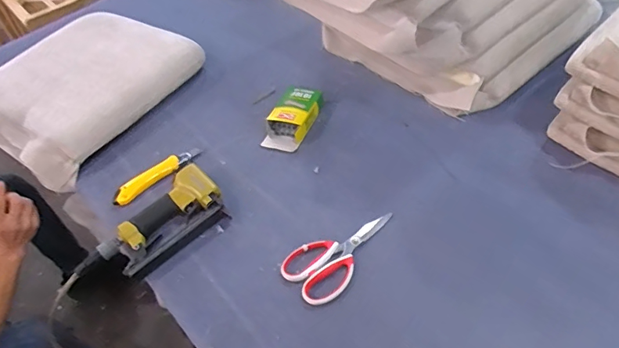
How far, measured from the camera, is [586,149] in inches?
29.13

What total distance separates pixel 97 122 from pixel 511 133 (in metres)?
0.827

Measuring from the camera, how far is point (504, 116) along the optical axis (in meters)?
0.880

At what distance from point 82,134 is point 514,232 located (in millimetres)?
831

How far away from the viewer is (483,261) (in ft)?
2.221

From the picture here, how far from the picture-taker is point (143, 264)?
2.378 ft

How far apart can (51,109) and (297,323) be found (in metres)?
0.727

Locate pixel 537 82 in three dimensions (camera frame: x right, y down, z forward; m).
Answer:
(0.458, -0.184, 0.925)

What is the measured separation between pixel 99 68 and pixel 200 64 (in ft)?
0.773

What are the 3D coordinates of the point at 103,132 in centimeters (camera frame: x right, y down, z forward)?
(-43.2, -8.7, 96.8)

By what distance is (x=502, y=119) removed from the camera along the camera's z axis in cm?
87.4

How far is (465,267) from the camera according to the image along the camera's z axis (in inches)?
26.60

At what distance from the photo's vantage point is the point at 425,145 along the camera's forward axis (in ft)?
2.756

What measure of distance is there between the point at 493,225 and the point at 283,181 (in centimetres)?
36.4

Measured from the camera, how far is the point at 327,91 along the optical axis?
1.003 m

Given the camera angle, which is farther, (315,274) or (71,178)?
(71,178)

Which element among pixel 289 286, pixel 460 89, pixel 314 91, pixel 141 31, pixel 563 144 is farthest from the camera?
pixel 141 31

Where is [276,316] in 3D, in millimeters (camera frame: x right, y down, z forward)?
(-46, 202, 653)

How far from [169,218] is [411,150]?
0.442 metres

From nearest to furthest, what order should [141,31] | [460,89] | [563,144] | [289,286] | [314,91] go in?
[289,286] → [563,144] → [460,89] → [314,91] → [141,31]

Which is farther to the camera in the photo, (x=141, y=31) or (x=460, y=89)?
(x=141, y=31)

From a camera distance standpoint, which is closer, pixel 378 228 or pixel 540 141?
pixel 378 228

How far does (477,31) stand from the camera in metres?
0.811
